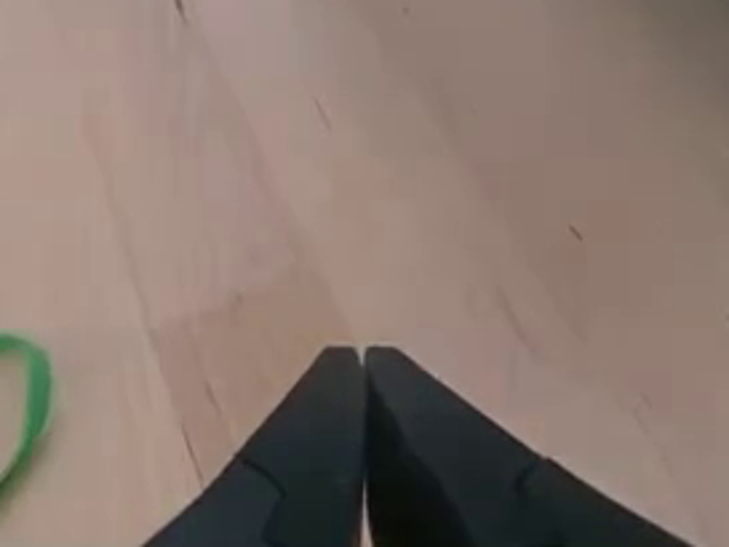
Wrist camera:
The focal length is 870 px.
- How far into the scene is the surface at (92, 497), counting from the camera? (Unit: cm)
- Around 20.0 centimeters
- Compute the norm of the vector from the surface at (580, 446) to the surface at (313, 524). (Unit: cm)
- Around 13.6 centimeters
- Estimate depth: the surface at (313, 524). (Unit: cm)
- Around 6.3 centimeters
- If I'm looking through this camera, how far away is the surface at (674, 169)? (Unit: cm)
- Around 22.0 centimeters
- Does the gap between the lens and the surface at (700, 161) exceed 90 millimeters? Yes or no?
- Yes
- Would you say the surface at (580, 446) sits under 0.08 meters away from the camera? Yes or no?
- No
